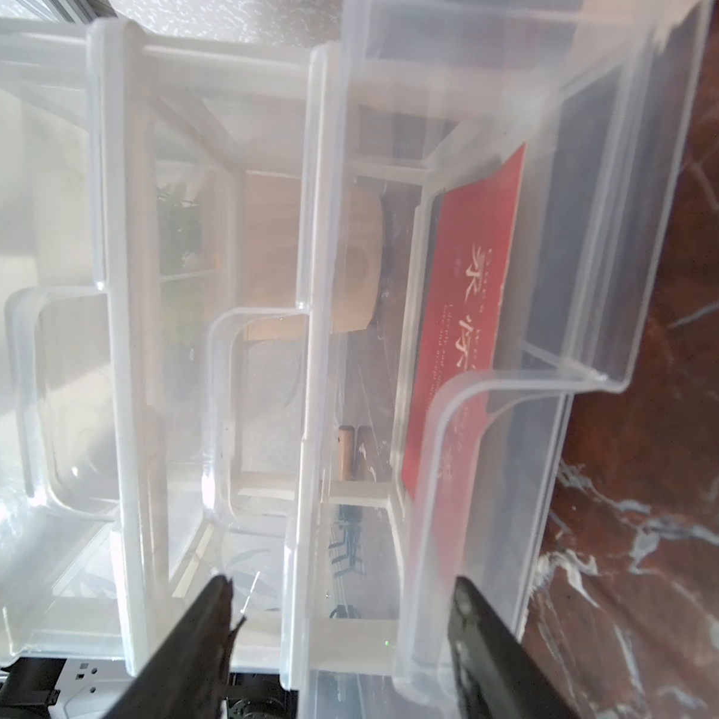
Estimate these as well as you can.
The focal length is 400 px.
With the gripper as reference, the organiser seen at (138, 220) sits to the left.
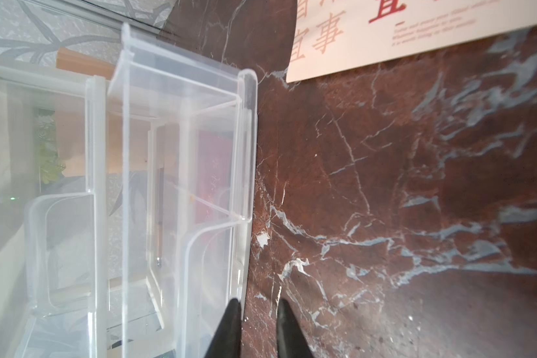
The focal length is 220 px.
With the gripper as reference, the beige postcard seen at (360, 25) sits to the right.
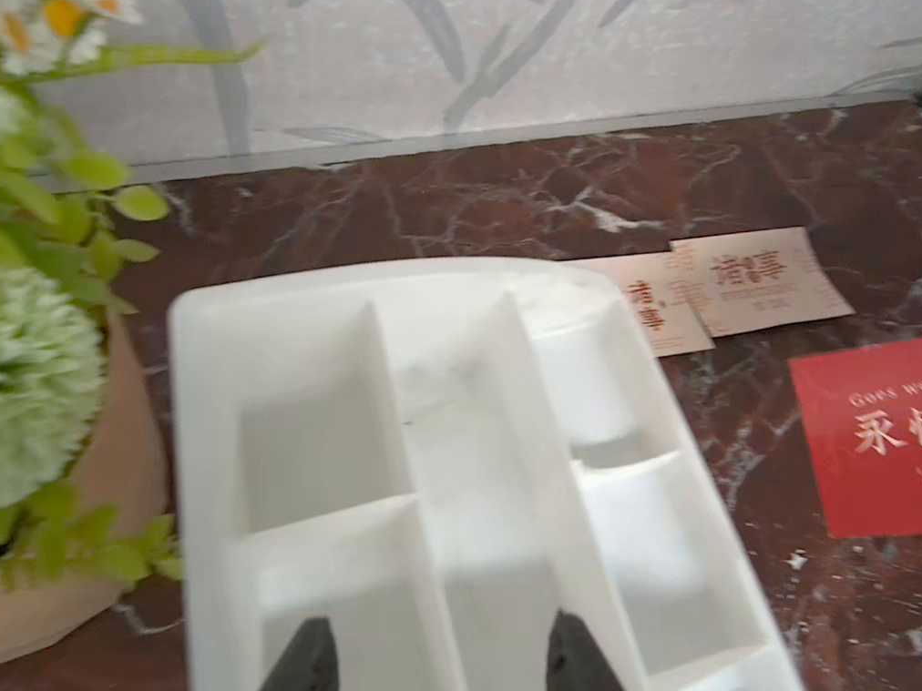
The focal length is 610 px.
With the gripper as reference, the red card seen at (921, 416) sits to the right.
